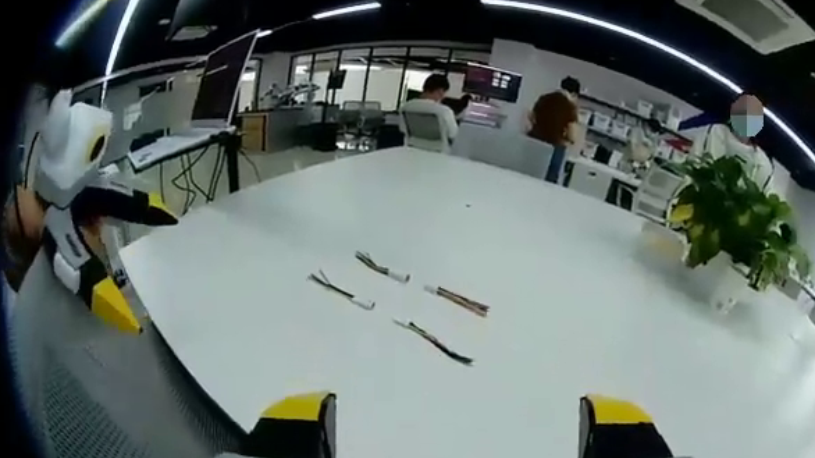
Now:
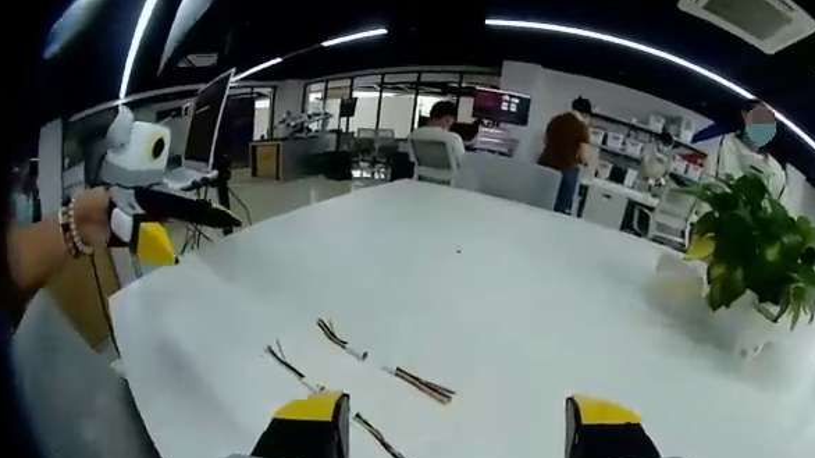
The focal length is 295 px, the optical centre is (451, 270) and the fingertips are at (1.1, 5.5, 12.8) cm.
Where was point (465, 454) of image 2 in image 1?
[507, 353]
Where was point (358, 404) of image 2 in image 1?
[409, 316]
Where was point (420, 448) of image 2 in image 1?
[470, 348]
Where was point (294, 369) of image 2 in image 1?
[341, 291]
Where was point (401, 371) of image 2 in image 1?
[442, 290]
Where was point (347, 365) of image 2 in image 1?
[391, 287]
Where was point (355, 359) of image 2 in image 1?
[398, 282]
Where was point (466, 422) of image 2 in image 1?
[503, 329]
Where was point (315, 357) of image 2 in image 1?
[359, 281]
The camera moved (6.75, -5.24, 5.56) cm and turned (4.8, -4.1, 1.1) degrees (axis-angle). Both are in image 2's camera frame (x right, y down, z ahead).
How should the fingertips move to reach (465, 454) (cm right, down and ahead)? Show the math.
Match in image 1: (507, 353)
Lens distortion: too large to triangulate
Depth ≈ 21.9 cm
Right of the camera ≈ 1.2 cm
Down from the camera ≈ 15.9 cm
Offset = (right, down, depth) - fingertips = (1.2, 15.9, 21.9) - (1.1, 5.5, 12.8) = (0.1, 10.4, 9.1) cm
Between the fingers? no
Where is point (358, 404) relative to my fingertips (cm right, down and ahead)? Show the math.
Match in image 1: (409, 316)
Lens distortion: too large to triangulate
Depth ≈ 25.3 cm
Right of the camera ≈ -9.0 cm
Down from the camera ≈ 12.9 cm
Offset = (right, down, depth) - fingertips = (-9.0, 12.9, 25.3) - (1.1, 5.5, 12.8) = (-10.1, 7.4, 12.5) cm
Between the fingers? no
